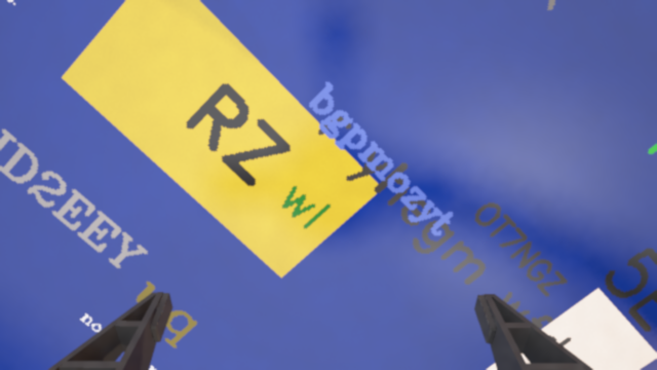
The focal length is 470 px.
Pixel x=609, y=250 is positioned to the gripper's right.
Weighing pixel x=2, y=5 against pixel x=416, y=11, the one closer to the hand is pixel x=416, y=11.
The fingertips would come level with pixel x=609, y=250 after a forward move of 5.1cm.
